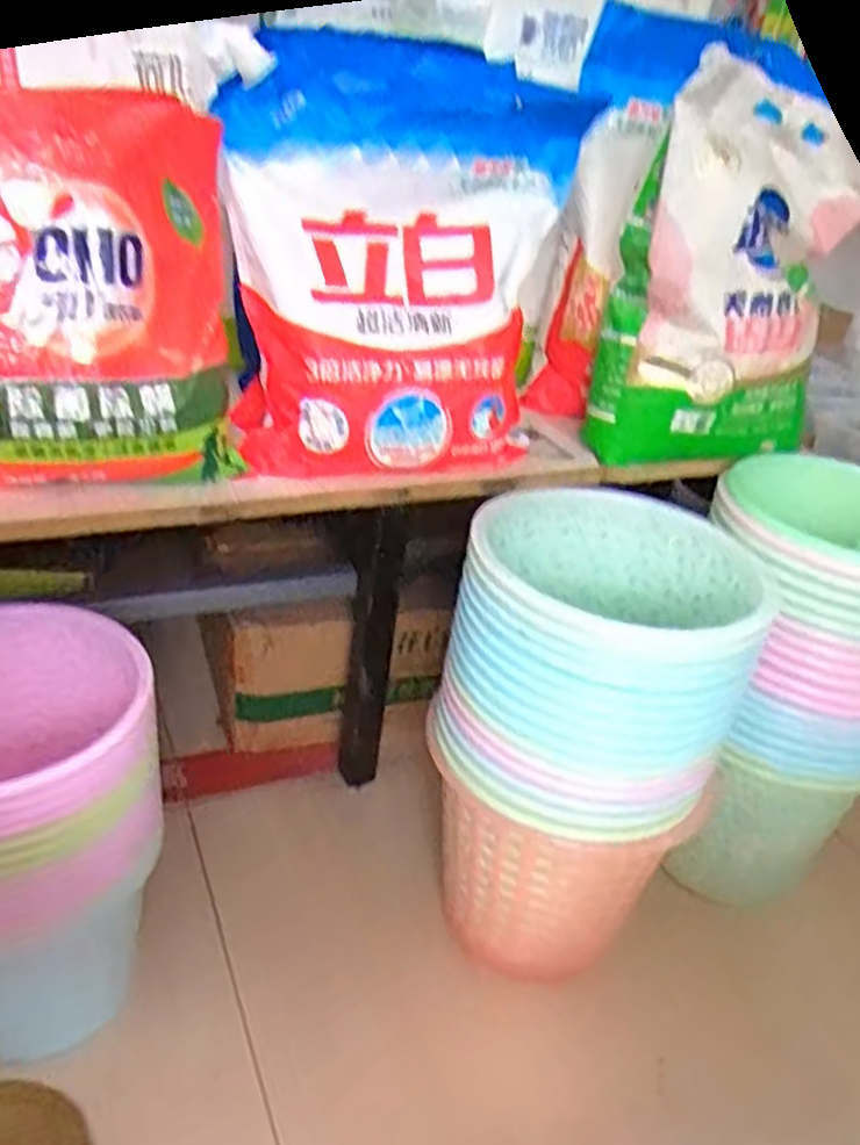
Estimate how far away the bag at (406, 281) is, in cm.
81.7
